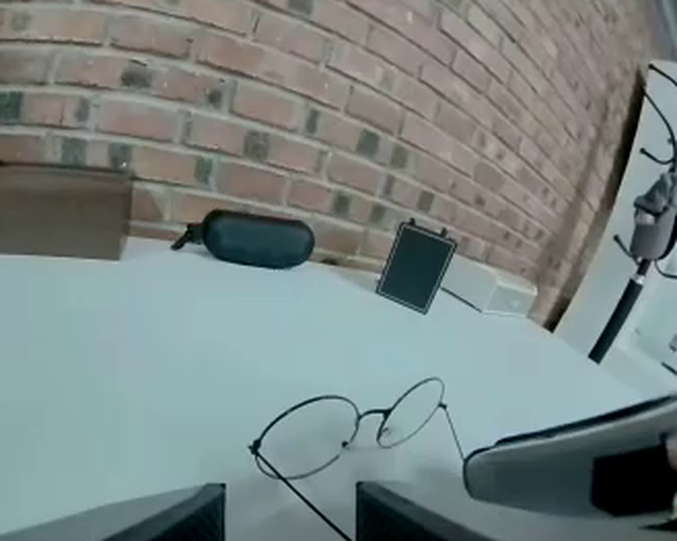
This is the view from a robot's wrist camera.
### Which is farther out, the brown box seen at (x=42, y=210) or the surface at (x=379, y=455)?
The brown box seen at (x=42, y=210)

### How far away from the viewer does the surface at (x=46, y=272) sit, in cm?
About 23.3 cm

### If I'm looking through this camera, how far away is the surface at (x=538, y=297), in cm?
About 113.4 cm

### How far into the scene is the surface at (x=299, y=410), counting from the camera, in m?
About 0.186 m

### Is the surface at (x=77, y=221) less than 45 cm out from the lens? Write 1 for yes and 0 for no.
1

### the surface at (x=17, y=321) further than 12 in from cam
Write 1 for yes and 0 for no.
0

